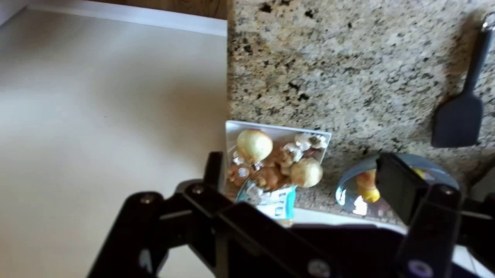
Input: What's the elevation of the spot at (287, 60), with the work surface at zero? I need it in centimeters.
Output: 0.0
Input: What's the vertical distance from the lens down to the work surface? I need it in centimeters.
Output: 51.3
